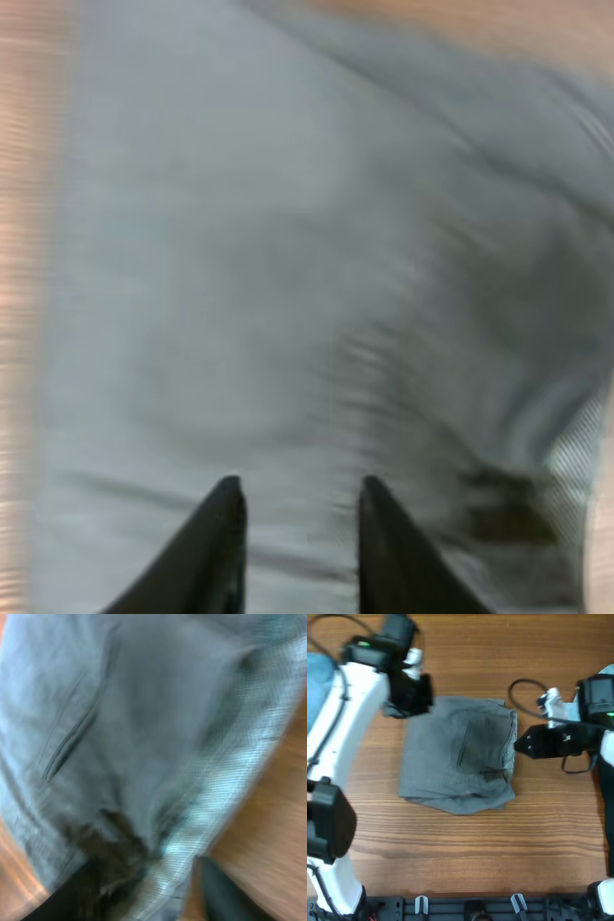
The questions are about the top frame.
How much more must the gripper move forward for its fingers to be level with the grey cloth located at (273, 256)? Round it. Approximately 6 in
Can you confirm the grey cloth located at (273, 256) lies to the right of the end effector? No
